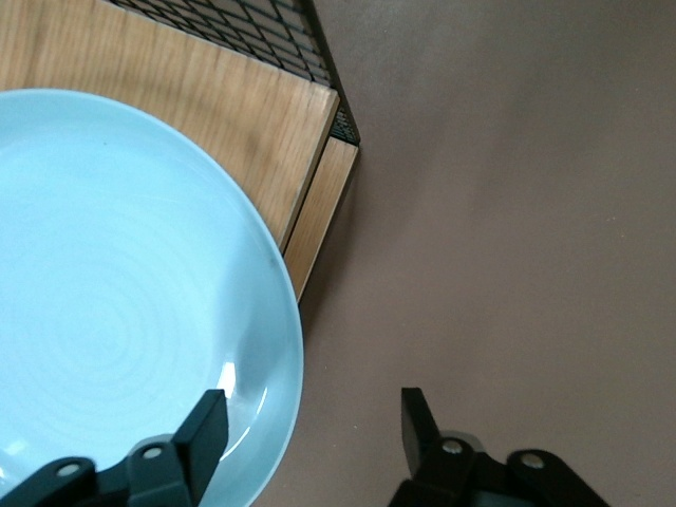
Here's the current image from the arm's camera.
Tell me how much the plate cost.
Can't tell from the photo.
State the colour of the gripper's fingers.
The gripper's fingers are black.
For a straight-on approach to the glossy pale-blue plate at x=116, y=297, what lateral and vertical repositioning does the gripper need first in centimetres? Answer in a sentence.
To center the glossy pale-blue plate at x=116, y=297 on the tool axis, the gripper moves 7.7 cm to the left and 4.3 cm up.
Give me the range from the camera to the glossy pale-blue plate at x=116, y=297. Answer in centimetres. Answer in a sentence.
The camera is separated from the glossy pale-blue plate at x=116, y=297 by 16.0 cm.
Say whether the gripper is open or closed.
It's open.
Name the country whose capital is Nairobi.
Kenya.
